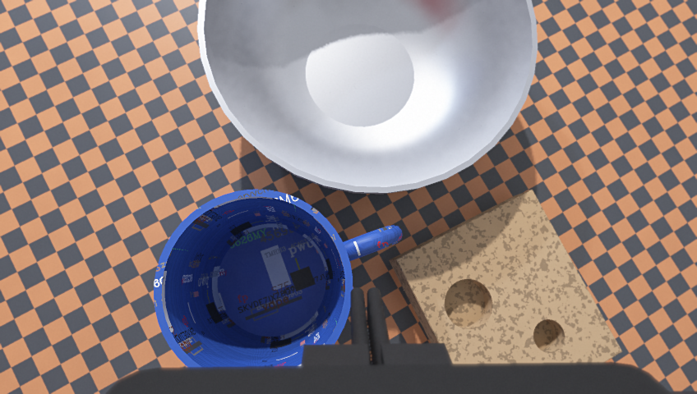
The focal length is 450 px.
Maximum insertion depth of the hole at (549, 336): 1.4 cm
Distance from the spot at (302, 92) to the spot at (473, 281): 16.3 cm
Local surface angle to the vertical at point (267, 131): 34°
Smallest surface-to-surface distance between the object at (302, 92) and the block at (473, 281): 3.6 cm
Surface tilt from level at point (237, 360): 87°
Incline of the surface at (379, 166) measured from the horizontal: 46°
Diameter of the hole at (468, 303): 2.9 cm
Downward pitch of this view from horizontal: 80°
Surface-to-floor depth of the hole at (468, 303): 1.3 cm
